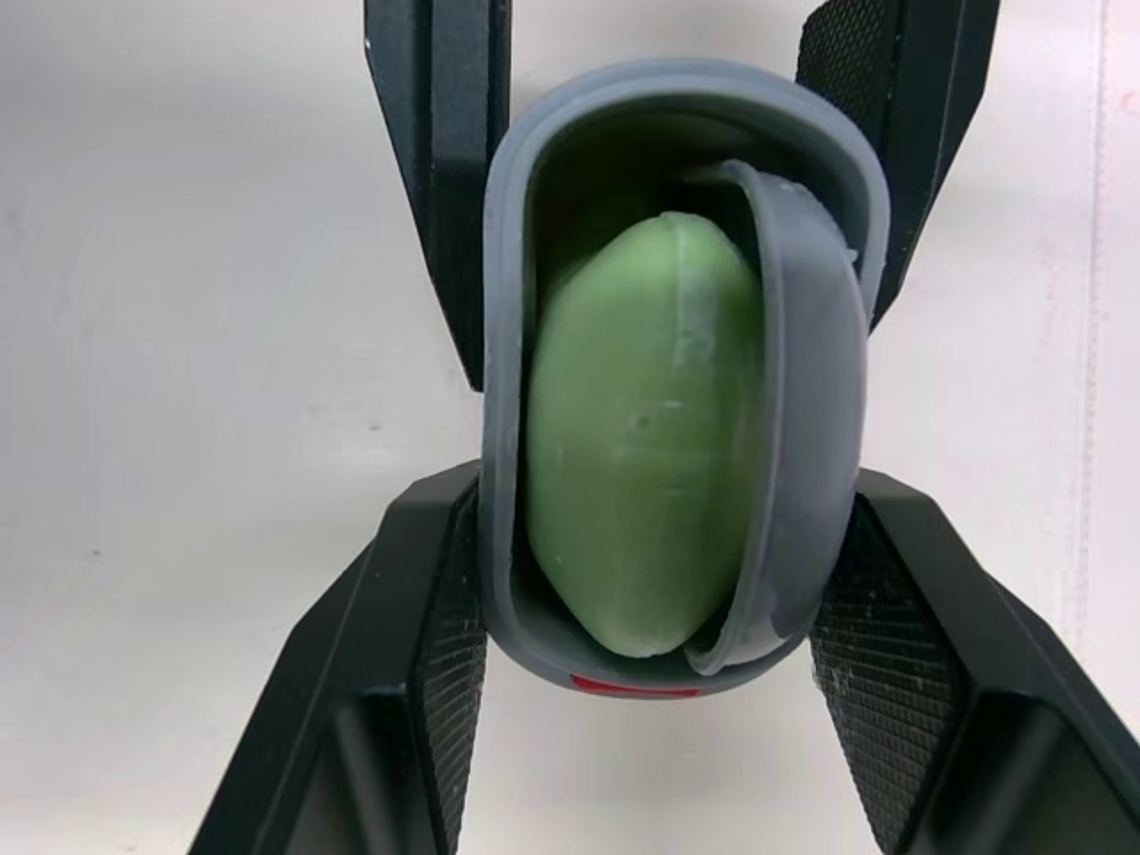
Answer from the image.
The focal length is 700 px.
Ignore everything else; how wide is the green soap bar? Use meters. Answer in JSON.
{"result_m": 0.022}
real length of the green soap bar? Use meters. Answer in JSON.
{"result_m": 0.045}
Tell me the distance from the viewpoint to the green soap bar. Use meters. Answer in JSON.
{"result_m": 0.063}
